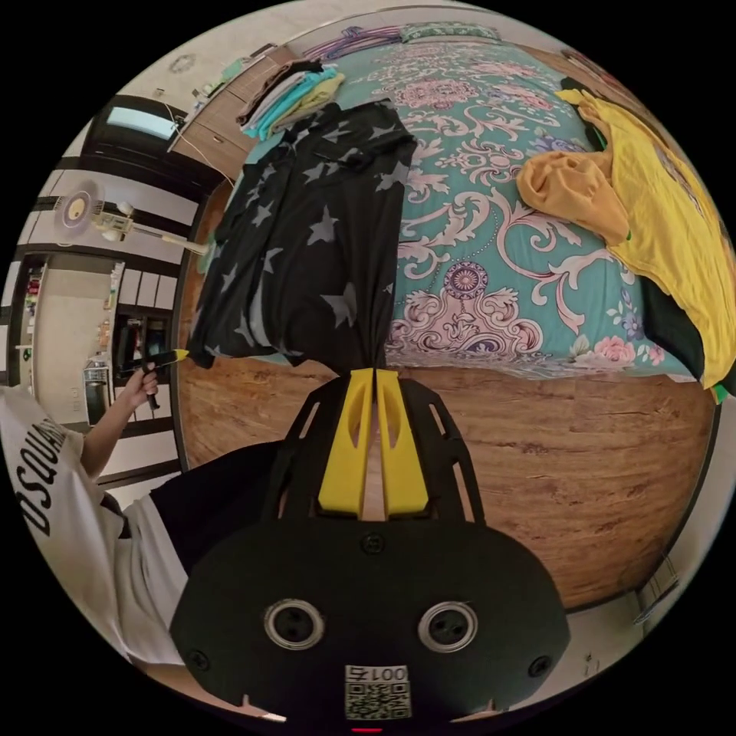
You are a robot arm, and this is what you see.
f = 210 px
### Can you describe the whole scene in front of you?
I'm in a bedroom, facing a bed with a teal sheet covered in ornate scrolls and flowers. There are clothes on it, including a dark one with stars, some yellow and orange ones, and a stack of folded ones near the far left. On the left, a person in a white top is holding a tool with a yellow tip, and there's a fan behind them.

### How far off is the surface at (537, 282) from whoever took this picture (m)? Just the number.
0.202

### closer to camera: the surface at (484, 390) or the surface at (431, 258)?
surface at (431, 258)

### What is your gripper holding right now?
A black garment with grey stars.

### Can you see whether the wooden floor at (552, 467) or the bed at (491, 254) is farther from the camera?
wooden floor

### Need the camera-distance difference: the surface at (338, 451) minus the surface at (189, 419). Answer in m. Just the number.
-1.876

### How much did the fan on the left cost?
I can't tell what the fan cost just from looking at it.

